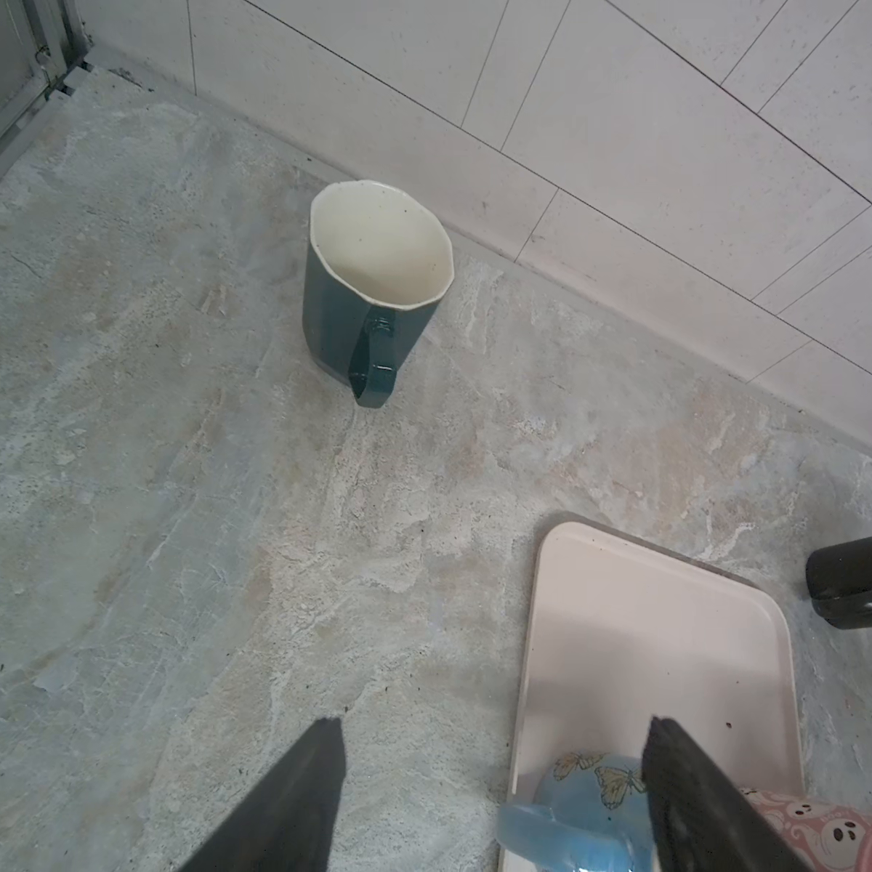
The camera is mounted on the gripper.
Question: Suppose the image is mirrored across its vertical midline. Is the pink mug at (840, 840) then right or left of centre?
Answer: Left.

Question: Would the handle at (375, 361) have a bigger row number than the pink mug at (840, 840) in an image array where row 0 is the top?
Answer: No.

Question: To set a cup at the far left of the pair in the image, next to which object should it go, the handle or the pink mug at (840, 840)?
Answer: The handle.

